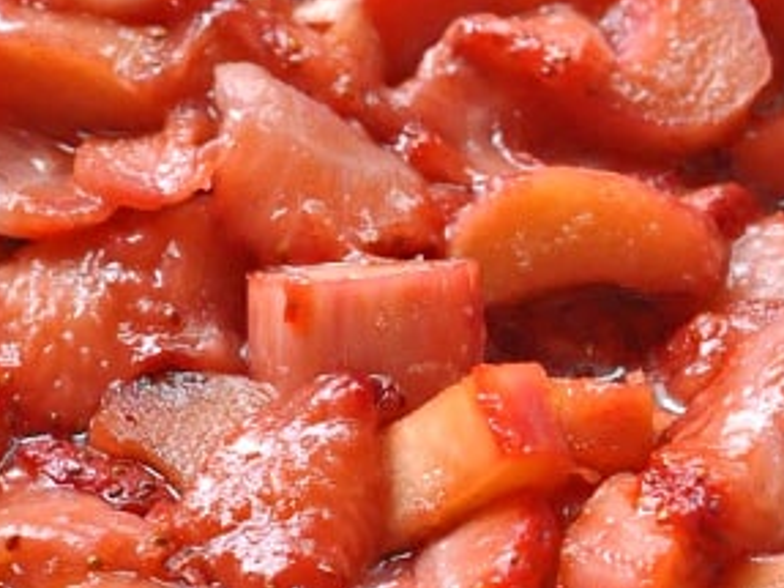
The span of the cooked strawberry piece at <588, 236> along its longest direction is 0.030 m.
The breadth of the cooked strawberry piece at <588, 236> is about 0.013 m.
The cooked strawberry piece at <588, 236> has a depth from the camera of 0.408 m.
